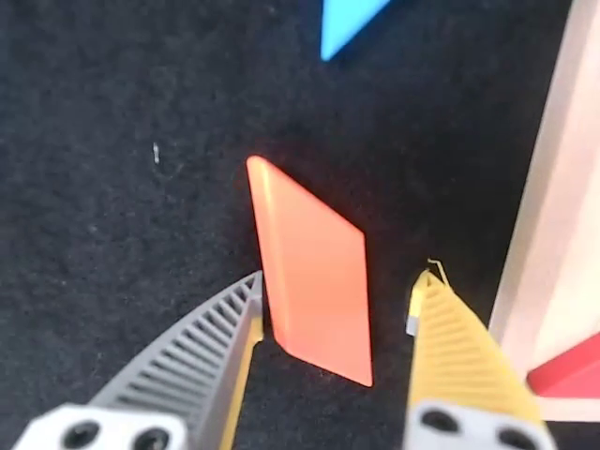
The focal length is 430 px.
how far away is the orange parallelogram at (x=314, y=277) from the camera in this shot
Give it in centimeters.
10.4 centimeters
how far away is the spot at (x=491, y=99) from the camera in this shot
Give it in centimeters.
9.1 centimeters
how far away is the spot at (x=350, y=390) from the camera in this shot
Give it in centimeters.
13.0 centimeters
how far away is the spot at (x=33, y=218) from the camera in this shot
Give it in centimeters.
10.6 centimeters
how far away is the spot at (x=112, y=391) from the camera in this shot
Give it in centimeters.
8.1 centimeters
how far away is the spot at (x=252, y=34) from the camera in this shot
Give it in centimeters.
8.6 centimeters
